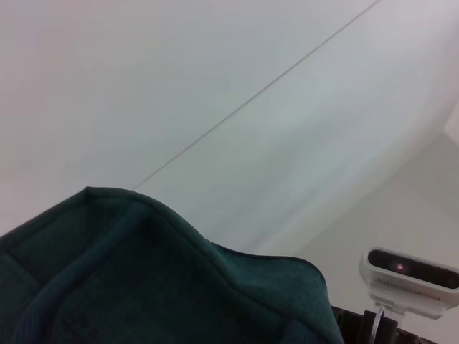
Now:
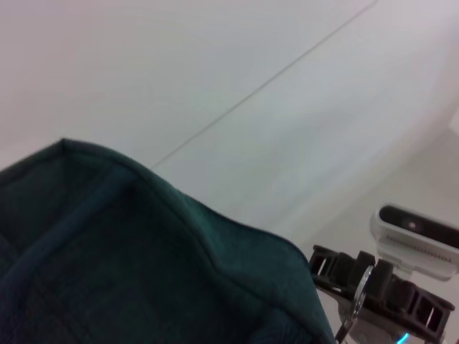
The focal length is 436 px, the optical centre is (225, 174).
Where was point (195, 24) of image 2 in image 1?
[184, 38]
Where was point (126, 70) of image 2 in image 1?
[113, 86]
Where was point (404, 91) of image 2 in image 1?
[397, 98]
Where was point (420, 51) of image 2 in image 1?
[413, 60]
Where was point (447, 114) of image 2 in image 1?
[442, 119]
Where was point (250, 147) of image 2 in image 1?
[243, 158]
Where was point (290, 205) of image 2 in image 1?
[285, 213]
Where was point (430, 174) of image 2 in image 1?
[425, 179]
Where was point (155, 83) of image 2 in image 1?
[144, 98]
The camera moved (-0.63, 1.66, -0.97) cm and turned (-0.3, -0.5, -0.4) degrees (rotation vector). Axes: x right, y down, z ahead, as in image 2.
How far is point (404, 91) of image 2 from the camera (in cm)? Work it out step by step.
Match in image 1: (397, 98)
Lens distortion: small
Corrected for the turn = (397, 98) rotated by (0.3, 0.5, 0.4) degrees = (402, 97)
Shift in y = 97 - 91 = 6 px, too small to triangulate
Estimated depth ≈ 101.8 cm
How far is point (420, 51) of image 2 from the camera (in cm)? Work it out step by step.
Match in image 1: (413, 60)
Lens distortion: small
Corrected for the turn = (413, 60) rotated by (0.3, 0.5, 0.4) degrees = (419, 58)
Shift in y = 58 - 51 = 7 px, too small to triangulate
Estimated depth ≈ 90.0 cm
